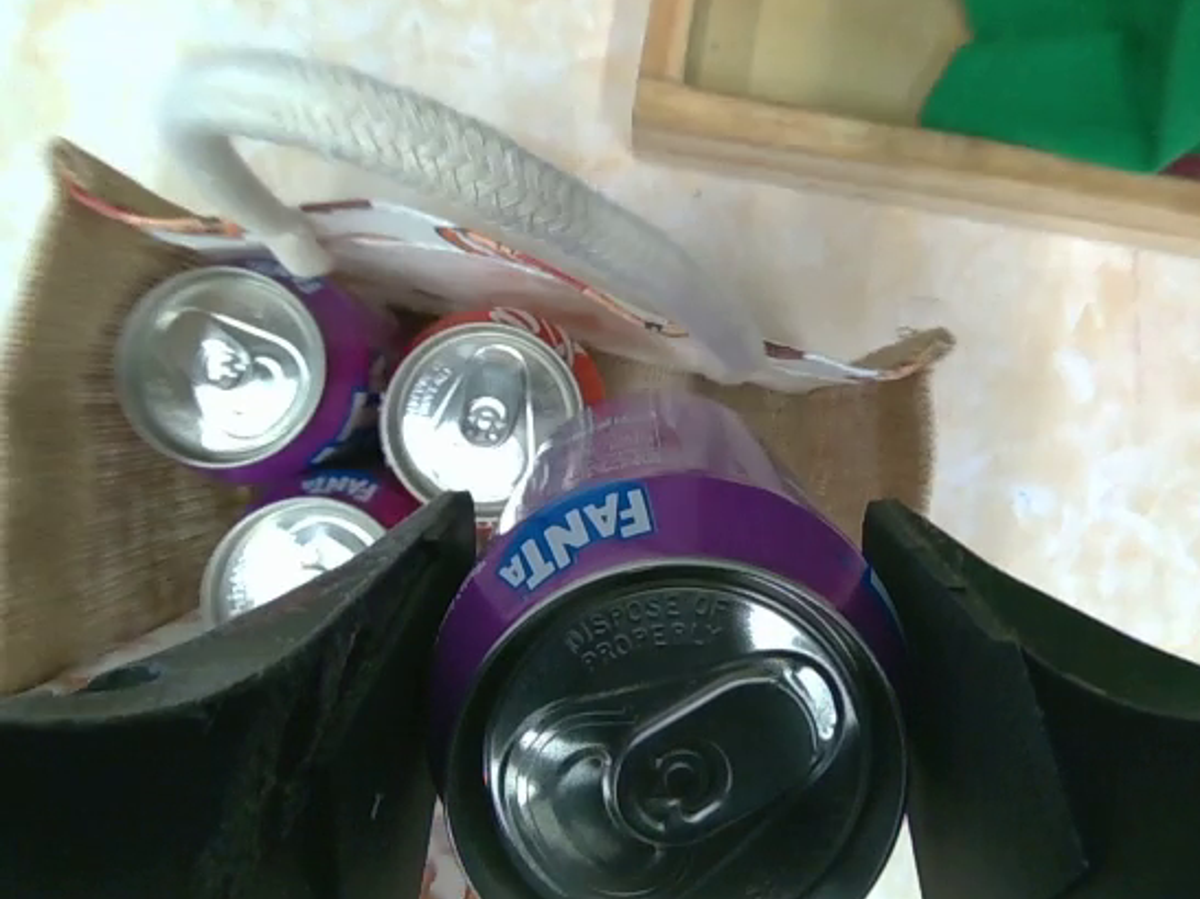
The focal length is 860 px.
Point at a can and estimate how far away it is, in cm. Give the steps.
Position in the image: (665, 715)
Edge pixels: (435, 650), (900, 650)
Apparent size = 900 - 435 = 465 px
Physical size: about 5.7 cm
Distance = focal length * physical size / apparent size = 860 * 5.7 / 465 = 10.5 cm
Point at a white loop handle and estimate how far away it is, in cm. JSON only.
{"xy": [323, 108], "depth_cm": 9.3}
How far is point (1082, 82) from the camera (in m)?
0.319
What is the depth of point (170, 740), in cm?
5.6
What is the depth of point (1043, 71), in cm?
32.7
